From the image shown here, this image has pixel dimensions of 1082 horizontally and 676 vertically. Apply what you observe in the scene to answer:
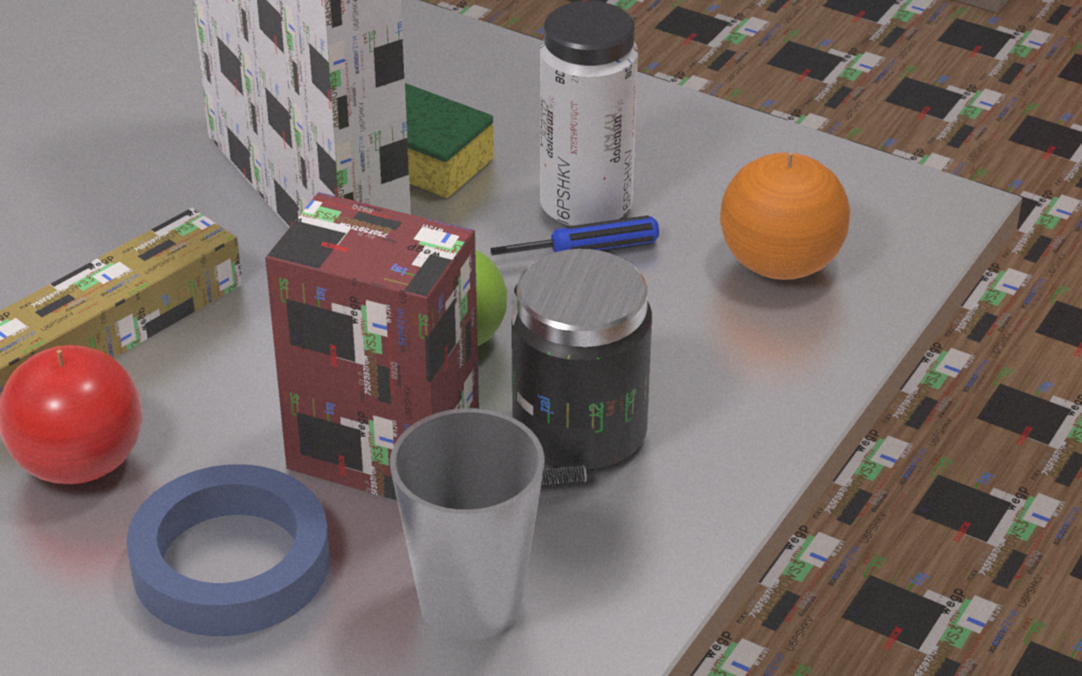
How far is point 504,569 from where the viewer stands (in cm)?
113.5

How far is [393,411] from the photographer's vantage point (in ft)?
3.956

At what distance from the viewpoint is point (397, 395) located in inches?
47.12

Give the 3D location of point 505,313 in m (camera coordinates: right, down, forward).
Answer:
(-0.022, -0.015, 1.380)

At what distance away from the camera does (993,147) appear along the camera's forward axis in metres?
2.914

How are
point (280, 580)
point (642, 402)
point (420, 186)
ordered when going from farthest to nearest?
point (420, 186)
point (642, 402)
point (280, 580)

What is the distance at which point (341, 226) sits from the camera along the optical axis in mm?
1191

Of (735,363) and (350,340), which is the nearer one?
(350,340)

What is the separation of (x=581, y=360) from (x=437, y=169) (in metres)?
0.294

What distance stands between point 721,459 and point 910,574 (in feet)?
3.575

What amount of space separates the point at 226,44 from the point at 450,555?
461mm

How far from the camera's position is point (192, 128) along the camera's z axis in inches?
60.48

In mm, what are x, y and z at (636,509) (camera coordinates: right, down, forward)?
(54, 97, 1246)

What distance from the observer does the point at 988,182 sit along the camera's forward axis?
9.359ft

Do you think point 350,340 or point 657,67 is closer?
point 350,340

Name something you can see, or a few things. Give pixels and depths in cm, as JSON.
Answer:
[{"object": "screwdriver", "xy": [594, 237], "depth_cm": 141.7}, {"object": "jar", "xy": [587, 112], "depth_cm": 138.2}]

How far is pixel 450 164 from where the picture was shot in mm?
1457

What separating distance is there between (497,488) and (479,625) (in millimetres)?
73
